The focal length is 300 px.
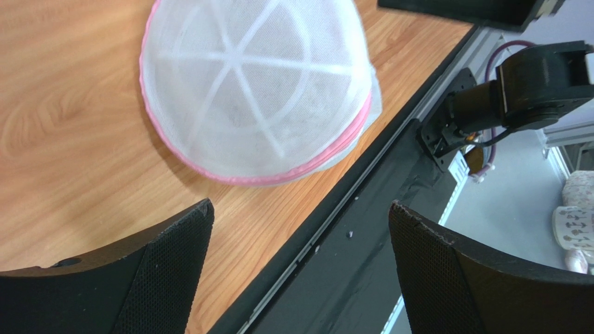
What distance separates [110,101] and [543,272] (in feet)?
0.78

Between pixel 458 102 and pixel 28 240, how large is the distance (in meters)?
0.46

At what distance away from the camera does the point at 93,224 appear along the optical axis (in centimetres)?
18.8

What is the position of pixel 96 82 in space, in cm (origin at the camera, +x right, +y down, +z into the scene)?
(-13.7, -5.9, 20.0)

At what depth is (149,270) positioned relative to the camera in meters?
0.09

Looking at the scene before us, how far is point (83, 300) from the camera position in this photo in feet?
0.20

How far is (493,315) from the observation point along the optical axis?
0.07 meters

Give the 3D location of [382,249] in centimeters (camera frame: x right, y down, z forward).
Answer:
(8.7, 8.6, 32.3)

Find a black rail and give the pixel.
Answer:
(363,229)

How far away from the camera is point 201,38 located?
0.605ft

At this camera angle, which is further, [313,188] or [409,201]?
[409,201]

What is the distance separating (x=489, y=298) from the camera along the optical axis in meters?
0.07

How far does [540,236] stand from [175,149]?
2.183 feet

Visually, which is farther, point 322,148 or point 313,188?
point 313,188

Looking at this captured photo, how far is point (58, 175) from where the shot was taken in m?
0.18

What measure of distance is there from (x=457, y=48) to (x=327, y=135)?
43.5 centimetres

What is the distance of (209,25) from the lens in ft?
0.60

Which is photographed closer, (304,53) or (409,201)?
(304,53)
